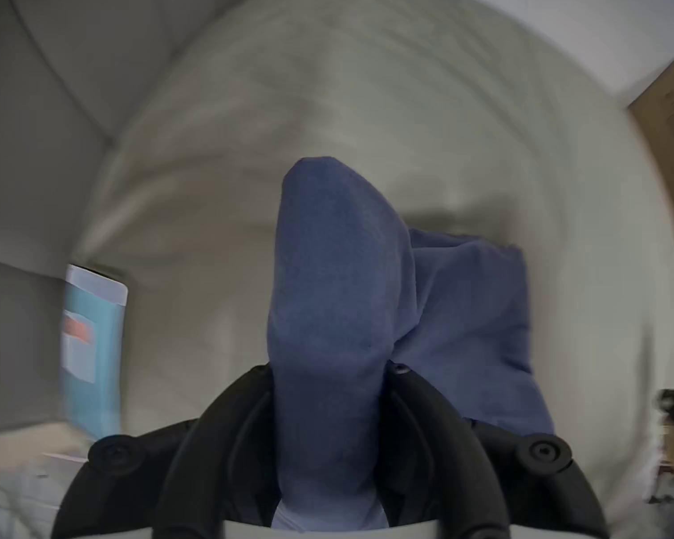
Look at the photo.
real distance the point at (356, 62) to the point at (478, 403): 36.3 cm
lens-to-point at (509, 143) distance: 21.9 cm
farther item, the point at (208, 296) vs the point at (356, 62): the point at (356, 62)
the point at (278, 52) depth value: 23.1 cm
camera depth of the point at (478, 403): 15.7 cm
